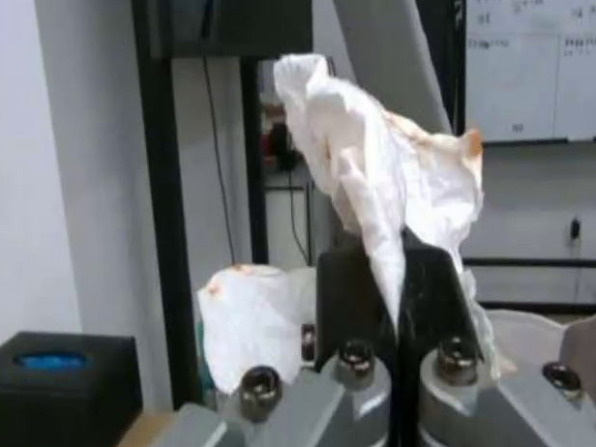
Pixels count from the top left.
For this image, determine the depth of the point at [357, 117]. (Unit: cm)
12.1 cm
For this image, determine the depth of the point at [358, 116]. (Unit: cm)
12.1 cm
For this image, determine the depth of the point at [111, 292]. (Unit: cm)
83.6 cm
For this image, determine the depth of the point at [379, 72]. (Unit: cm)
166.3 cm
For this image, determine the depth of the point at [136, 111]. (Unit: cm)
88.6 cm
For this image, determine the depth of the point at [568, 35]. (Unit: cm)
235.9 cm
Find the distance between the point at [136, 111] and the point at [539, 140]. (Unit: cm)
222.8 cm
